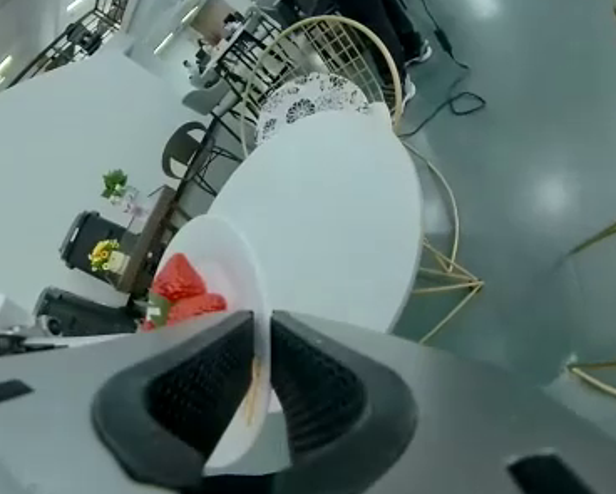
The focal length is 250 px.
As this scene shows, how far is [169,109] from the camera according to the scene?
2812mm

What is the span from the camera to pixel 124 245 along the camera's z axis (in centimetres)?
125.8

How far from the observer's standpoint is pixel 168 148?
1.900 m

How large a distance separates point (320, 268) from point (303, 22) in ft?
2.183

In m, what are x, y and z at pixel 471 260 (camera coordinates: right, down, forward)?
(0.520, 0.059, 0.770)

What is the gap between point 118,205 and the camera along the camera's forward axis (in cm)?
110.5

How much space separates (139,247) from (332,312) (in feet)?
3.911

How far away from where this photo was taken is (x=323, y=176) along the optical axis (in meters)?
0.363

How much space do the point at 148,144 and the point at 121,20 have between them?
156.28 inches

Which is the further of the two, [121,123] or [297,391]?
[121,123]

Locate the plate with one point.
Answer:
(220, 275)

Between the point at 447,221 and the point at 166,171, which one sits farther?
the point at 166,171

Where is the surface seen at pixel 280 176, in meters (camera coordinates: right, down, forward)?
(-0.049, -0.127, 0.445)

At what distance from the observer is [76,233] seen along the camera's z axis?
5.602 ft

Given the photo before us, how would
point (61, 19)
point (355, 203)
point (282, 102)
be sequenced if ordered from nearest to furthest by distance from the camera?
point (355, 203), point (282, 102), point (61, 19)

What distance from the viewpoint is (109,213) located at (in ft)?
7.444

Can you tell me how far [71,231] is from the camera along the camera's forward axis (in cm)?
168.9

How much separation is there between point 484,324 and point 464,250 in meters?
0.236
